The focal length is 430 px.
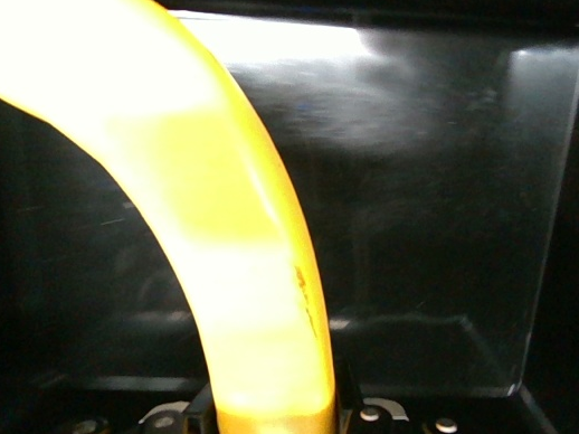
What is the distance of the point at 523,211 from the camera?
0.235 metres

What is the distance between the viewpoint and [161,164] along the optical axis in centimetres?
8.5

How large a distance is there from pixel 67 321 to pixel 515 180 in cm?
27.1

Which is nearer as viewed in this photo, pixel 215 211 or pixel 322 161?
pixel 215 211

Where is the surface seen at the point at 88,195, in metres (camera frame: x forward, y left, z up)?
(0.242, 0.109, 0.012)

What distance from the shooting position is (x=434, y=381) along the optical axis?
267 millimetres

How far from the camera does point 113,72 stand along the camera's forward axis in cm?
8.1

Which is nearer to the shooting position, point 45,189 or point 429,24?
point 429,24

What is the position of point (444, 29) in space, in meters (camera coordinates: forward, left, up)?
(0.210, -0.077, 0.093)

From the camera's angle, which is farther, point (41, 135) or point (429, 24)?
point (41, 135)

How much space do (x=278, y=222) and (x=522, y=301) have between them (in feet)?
0.722

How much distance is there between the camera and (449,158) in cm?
22.8

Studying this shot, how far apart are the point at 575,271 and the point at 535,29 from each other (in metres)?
0.126

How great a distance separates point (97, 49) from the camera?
8.0 cm

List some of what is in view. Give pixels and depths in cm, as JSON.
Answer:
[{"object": "banana", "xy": [210, 225], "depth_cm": 8.9}, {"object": "glossy box floor", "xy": [434, 201], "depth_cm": 23.5}]

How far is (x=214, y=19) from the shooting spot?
0.702ft

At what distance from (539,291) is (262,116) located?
18.9cm

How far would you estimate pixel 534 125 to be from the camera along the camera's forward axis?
0.729ft
